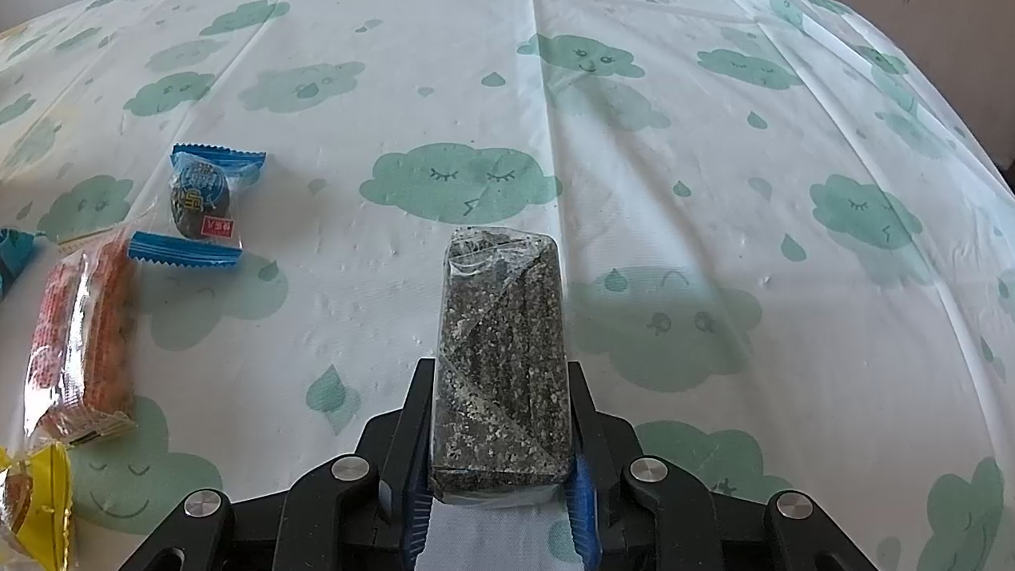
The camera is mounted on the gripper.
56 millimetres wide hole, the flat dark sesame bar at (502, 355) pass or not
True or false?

true

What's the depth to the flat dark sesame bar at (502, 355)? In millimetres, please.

approx. 96 millimetres

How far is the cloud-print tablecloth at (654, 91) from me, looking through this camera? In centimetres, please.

approx. 22.9 centimetres

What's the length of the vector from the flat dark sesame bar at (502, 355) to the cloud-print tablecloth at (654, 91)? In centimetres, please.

approx. 18.3 centimetres

